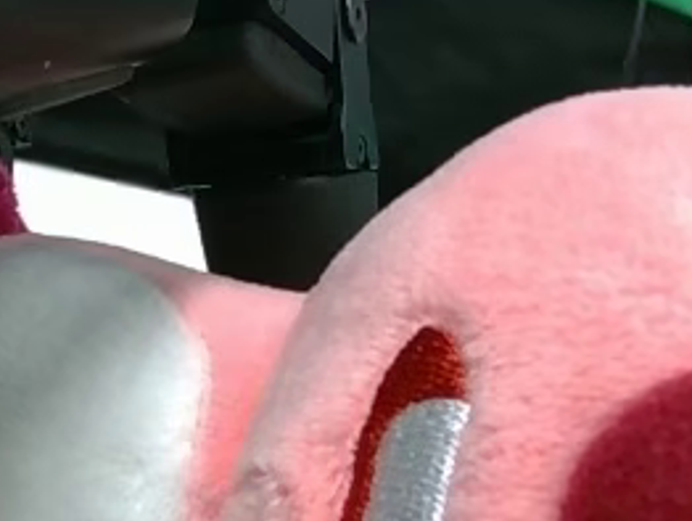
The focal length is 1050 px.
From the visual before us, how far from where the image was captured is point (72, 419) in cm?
9.9

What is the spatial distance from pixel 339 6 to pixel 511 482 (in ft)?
0.273

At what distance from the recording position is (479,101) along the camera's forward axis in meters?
0.756

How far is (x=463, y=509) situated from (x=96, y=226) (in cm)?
36.1

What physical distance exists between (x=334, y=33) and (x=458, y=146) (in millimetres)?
627

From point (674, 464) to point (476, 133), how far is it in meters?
0.697

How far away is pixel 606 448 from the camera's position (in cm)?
8.0

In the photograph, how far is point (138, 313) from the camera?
106 mm

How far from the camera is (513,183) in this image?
0.098 metres

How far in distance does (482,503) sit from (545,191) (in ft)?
0.095

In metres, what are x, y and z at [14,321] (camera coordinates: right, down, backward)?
(-0.034, 0.006, -0.104)

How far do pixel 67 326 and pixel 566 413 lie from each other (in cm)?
5.1

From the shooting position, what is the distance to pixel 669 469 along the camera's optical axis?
3.02 inches

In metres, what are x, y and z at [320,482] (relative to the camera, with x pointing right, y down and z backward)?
(-0.002, 0.019, -0.090)

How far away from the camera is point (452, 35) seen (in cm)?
73.9

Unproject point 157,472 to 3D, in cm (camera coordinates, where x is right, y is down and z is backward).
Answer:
(-1.8, 2.0, -9.7)

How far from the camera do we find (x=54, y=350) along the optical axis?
0.103 metres

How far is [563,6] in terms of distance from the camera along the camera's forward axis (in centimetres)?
74.5
